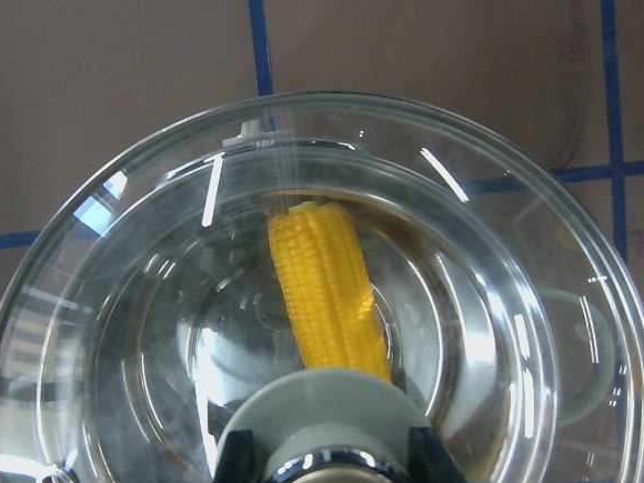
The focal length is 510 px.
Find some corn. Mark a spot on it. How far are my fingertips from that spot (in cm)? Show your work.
Where the fingertips would meet: pixel (330, 456), depth ≈ 16.0 cm
Corn: pixel (317, 254), depth ≈ 26.3 cm
Forward = object depth − fingertip depth = 26.3 − 16.0 = 10.3 cm
Right of the fingertips ≈ 0.0 cm
Down from the fingertips ≈ -6.4 cm
Distance = √(forward² + right² + down²) = √(10.3² + 0.0² + (-6.4)²) = 12.1 cm
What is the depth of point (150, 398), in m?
0.243
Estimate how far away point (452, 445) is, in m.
0.274
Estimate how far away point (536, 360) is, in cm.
21.9
